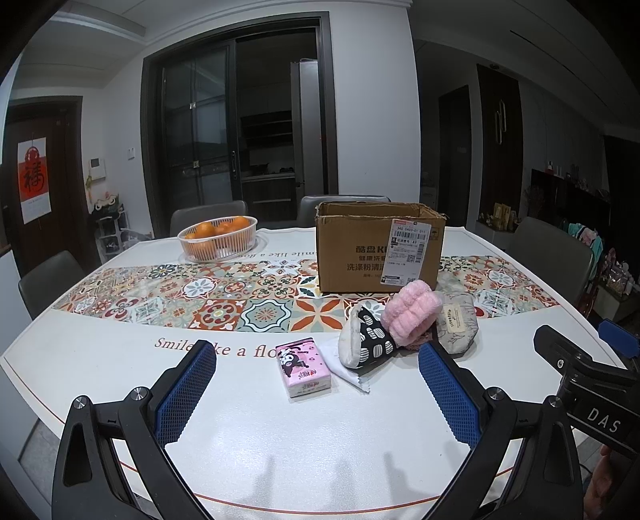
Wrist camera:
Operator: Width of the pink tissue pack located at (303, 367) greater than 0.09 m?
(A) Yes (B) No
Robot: (B)
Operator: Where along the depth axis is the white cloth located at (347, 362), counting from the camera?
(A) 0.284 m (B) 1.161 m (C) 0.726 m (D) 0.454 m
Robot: (A)
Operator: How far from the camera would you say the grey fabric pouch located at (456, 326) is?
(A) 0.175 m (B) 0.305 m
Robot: (B)
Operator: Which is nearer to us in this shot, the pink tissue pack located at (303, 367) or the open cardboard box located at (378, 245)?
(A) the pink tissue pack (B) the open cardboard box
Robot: (A)
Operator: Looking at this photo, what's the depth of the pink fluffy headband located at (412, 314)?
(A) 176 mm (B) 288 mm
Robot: (B)
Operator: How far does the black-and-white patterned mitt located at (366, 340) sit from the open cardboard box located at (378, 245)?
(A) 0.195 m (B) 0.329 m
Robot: (A)
